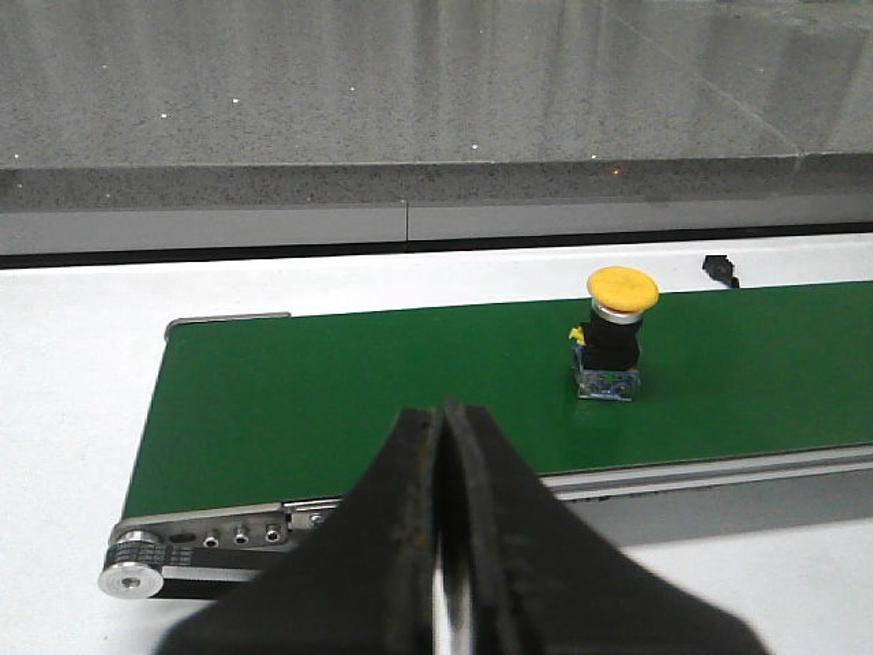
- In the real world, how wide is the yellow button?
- roughly 1.5 inches
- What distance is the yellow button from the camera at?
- roughly 14.6 inches
